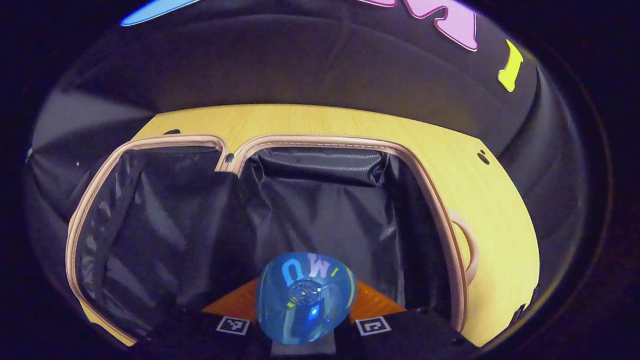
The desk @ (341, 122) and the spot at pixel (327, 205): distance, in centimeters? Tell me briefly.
About 25.5 cm.
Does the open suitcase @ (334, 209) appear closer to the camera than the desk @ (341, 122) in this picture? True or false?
True.
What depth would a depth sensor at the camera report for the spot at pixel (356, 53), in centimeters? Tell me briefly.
It's about 28.1 cm away.
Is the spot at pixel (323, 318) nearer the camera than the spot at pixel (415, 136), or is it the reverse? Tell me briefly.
Closer: the spot at pixel (323, 318)
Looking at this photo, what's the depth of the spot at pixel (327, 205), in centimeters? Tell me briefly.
23.4 cm from the camera.
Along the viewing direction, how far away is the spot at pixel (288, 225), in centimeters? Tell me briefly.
It's roughly 21.1 cm from the lens.
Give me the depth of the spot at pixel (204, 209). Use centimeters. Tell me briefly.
The camera is 14.4 cm from the spot at pixel (204, 209).
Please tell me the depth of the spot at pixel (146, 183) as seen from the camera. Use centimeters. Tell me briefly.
Somewhere near 16.5 cm.
